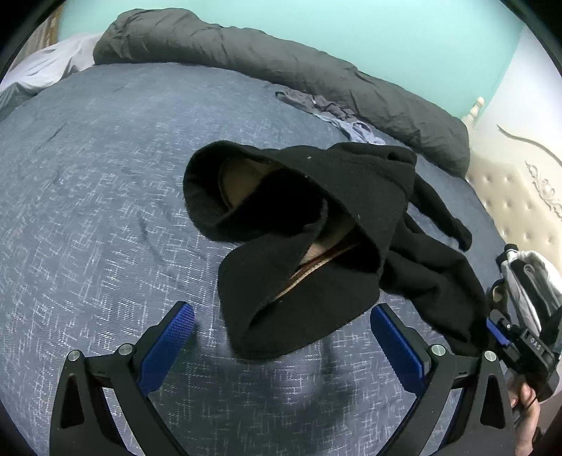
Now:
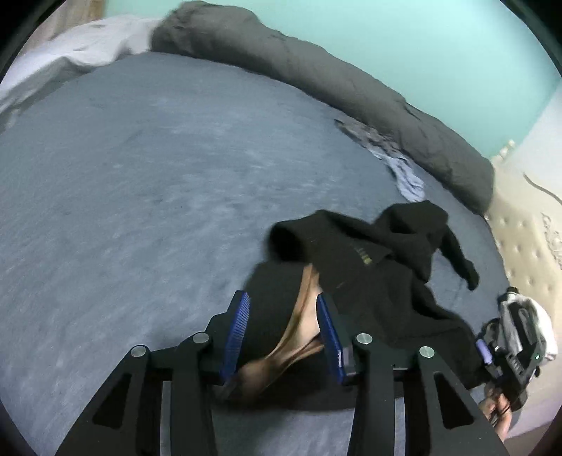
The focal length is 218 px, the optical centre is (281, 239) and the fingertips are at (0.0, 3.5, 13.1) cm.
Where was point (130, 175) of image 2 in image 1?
[41, 166]
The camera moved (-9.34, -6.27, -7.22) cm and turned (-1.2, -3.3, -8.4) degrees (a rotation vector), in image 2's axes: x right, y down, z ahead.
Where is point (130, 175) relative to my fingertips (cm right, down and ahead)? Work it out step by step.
Same point in image 1: (41, 166)
Lens distortion: too large to triangulate
Depth by eye ≈ 21.9 cm
Right of the camera ≈ -19.3 cm
Down from the camera ≈ -8.1 cm
Offset = (right, down, depth) - fingertips = (-19.3, -8.1, 21.9) - (0.0, 3.5, 13.1) = (-19.3, -11.6, 8.8) cm
Between the fingers? no
